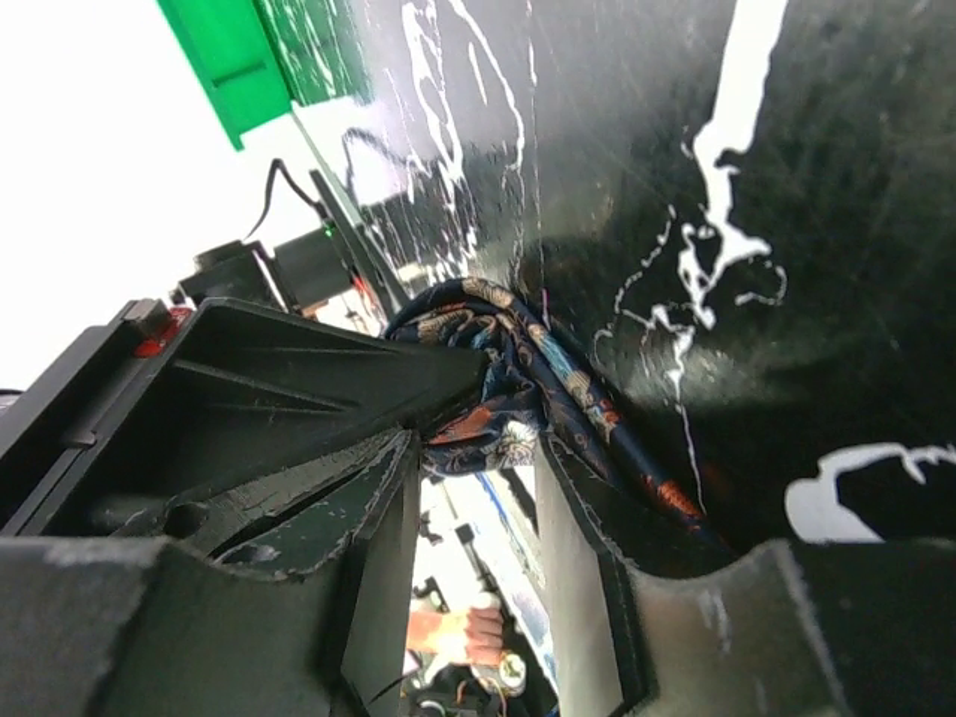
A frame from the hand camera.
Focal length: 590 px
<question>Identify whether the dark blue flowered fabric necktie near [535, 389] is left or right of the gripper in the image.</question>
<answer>For alignment with the dark blue flowered fabric necktie near [535, 389], the direction of travel is right.</answer>
